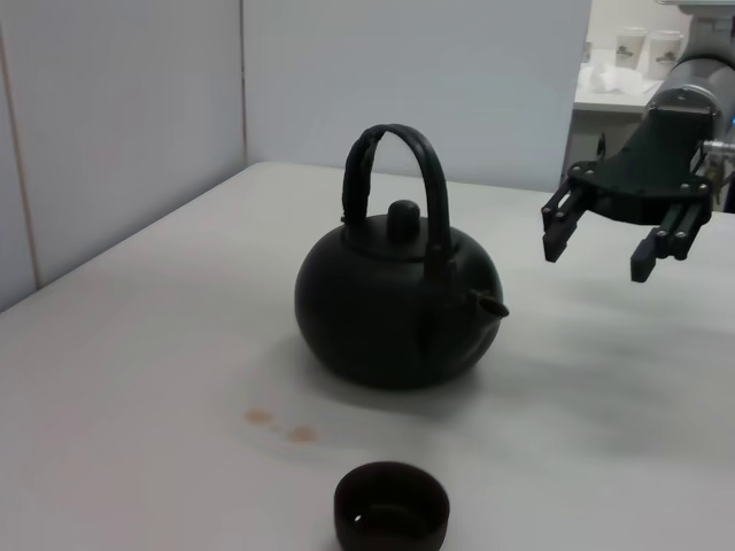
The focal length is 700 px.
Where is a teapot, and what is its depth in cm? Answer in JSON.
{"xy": [402, 310], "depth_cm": 38.2}
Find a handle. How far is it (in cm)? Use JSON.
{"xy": [356, 192], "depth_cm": 44.4}
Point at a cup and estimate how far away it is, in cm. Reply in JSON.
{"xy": [632, 39], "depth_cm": 200.2}
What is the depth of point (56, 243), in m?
0.572
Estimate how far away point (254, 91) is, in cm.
87.3
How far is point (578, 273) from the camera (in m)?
0.610
